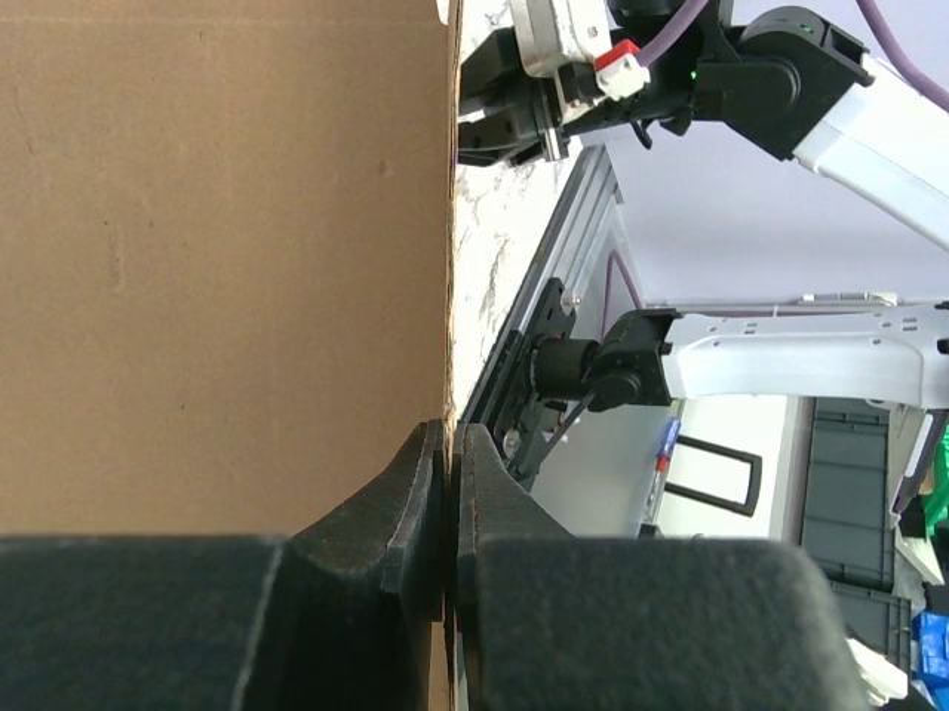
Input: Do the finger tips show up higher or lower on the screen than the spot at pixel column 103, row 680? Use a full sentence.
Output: The finger tips are higher in the photo.
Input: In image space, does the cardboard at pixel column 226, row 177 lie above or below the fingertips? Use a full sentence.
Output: In the 2D image, the cardboard at pixel column 226, row 177 is above the fingertips.
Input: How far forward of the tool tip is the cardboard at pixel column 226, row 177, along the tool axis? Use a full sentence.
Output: Only counting the approach direction, the cardboard at pixel column 226, row 177 is forward of the fingertip plane by 0.064 m.
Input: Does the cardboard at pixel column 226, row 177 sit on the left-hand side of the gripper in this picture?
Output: yep
